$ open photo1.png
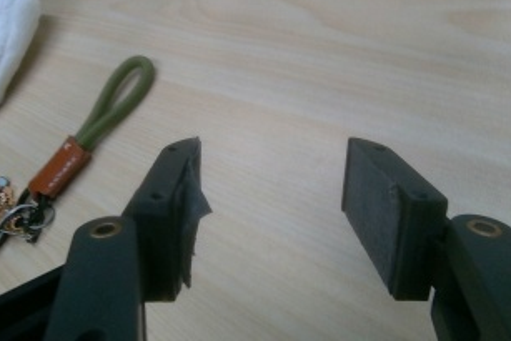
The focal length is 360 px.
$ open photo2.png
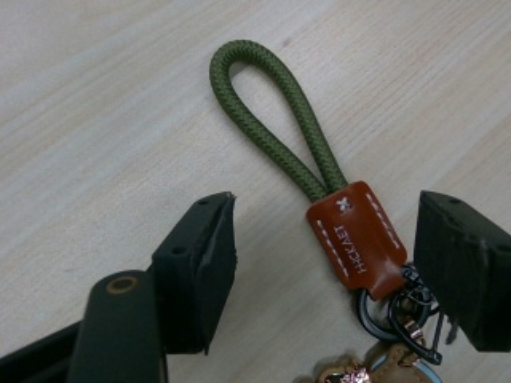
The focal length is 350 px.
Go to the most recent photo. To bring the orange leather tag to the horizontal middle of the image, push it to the left.
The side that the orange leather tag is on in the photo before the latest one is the left.
